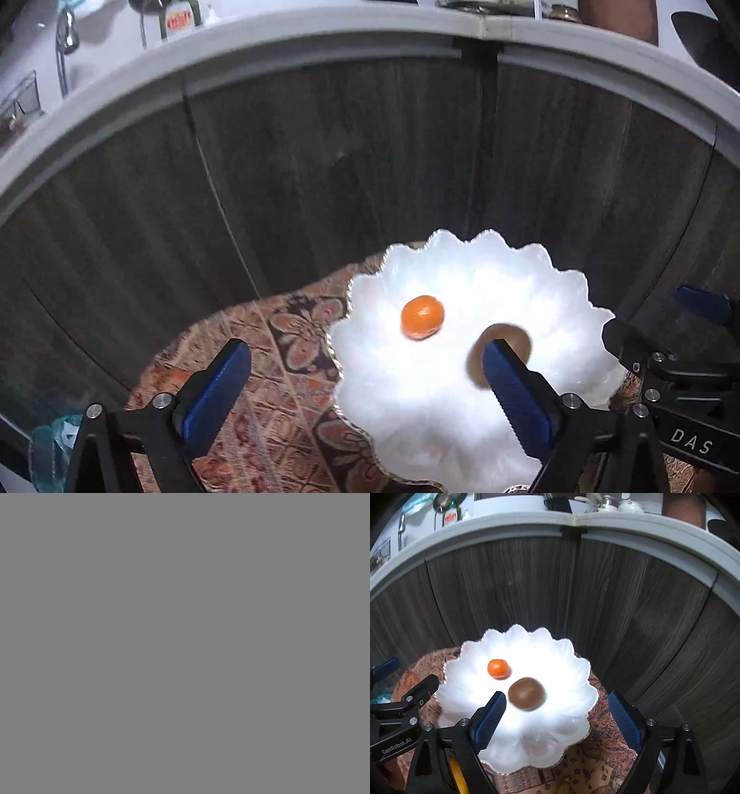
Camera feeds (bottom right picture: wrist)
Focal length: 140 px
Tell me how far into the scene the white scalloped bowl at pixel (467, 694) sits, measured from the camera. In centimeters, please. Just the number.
23.7
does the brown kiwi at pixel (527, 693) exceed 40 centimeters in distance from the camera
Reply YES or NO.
NO
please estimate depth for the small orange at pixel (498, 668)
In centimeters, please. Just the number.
26.4
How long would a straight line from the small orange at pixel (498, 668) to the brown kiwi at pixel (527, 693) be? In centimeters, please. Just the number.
8.7
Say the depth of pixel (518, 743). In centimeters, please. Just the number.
19.9
